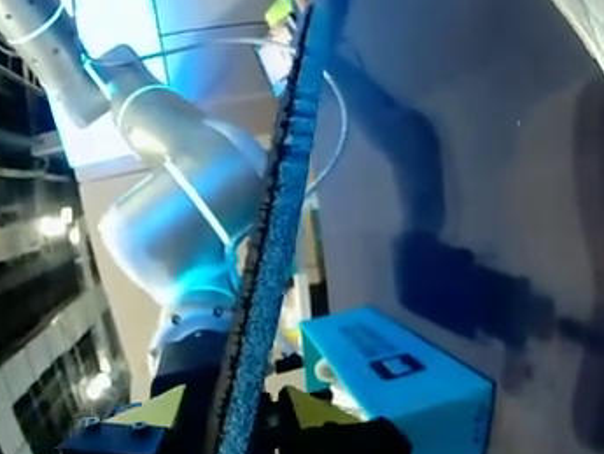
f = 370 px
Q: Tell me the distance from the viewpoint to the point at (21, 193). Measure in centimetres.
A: 417.0
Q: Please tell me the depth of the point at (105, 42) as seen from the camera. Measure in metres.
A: 1.526
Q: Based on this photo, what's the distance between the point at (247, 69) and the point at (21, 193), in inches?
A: 166.8
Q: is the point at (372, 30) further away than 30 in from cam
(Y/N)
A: N
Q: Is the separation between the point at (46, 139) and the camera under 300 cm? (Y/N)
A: N
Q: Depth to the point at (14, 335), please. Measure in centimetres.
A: 361.5
